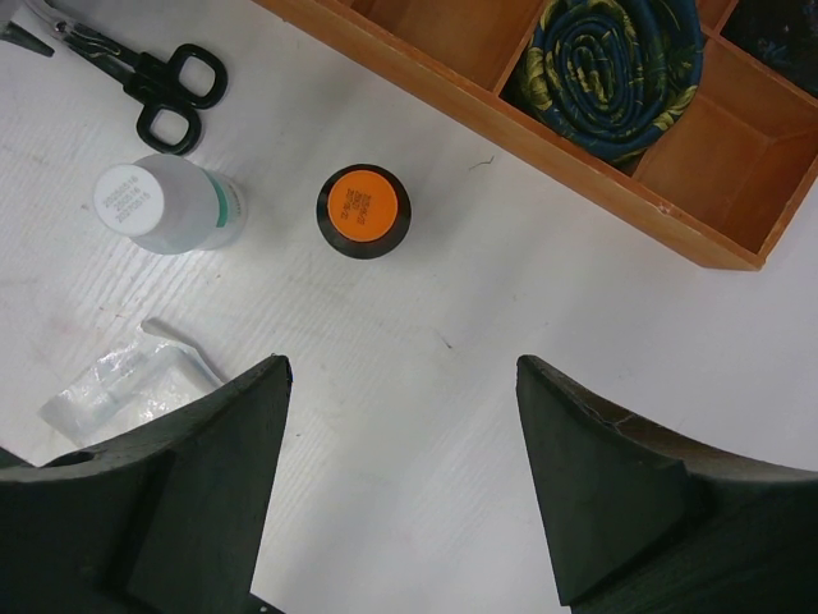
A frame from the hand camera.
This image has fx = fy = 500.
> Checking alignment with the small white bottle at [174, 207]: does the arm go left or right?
left
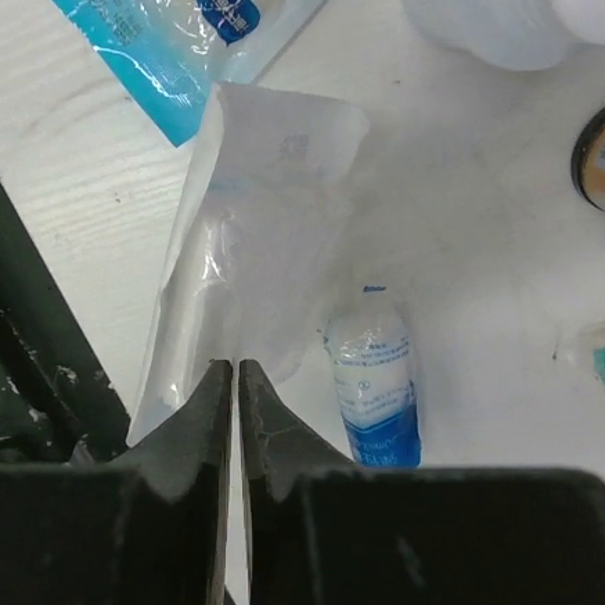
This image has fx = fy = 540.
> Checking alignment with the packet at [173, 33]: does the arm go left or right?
left
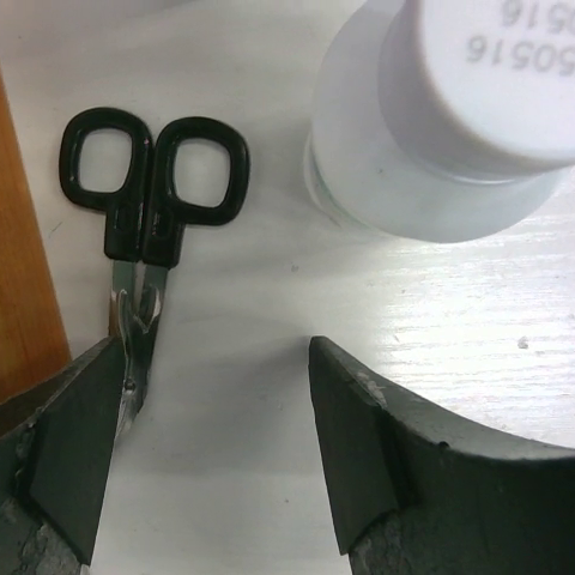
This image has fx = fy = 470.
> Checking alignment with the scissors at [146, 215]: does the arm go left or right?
left
